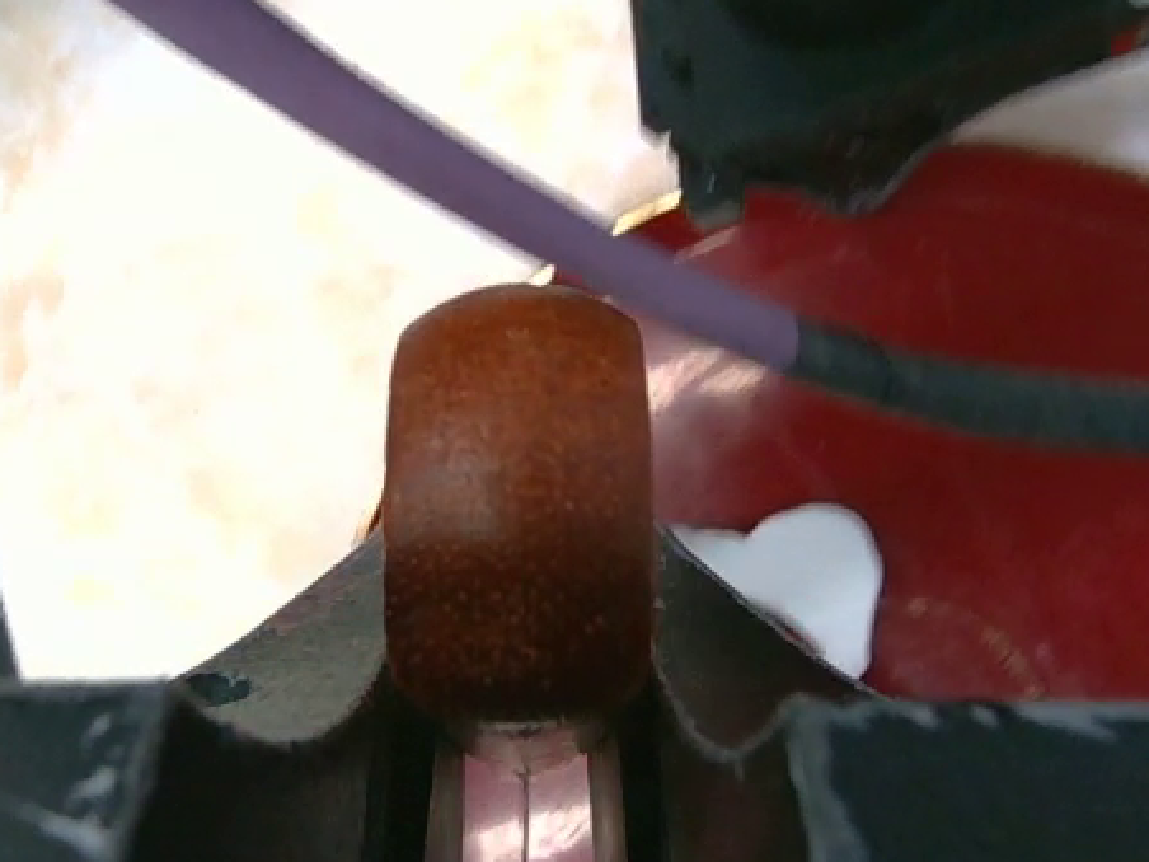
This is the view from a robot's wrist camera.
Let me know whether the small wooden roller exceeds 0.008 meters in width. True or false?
True
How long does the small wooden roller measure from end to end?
About 0.030 meters
